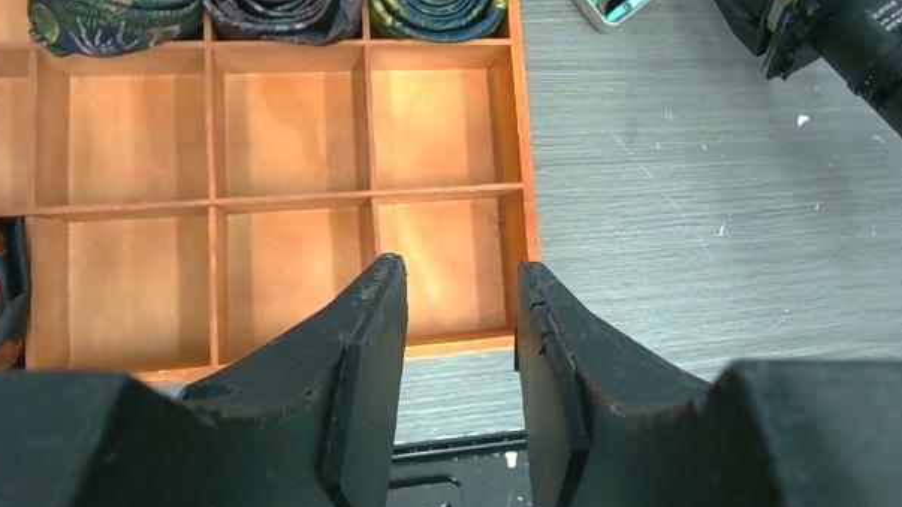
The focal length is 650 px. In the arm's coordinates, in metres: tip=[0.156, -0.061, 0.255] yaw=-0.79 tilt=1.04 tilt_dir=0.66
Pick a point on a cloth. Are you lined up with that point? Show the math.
Cloth: at (114, 3)
Spot straight below the gripper: (379, 286)
Error right in the image ≈ -0.132 m
Error up in the image ≈ 0.128 m
Image right, in the arm's axes = (cos(yaw), sin(yaw)) = (cos(-0.79), sin(-0.79)) = (0.704, -0.710)
Image up, in the arm's axes = (-sin(yaw), cos(yaw)) = (0.710, 0.704)
Move = error right × image right + error up × image up = -0.132 × (0.704, -0.710) + 0.128 × (0.710, 0.704) = (-0.002, 0.184) m
Goal = tip + move = (0.156, -0.061) + (-0.002, 0.184) = (0.154, 0.123) m
Distance to move = √((-0.002)² + 0.184²) = 0.184 m
Lined up (within 0.02 m)? 0.184 ≥ 0.02, so no
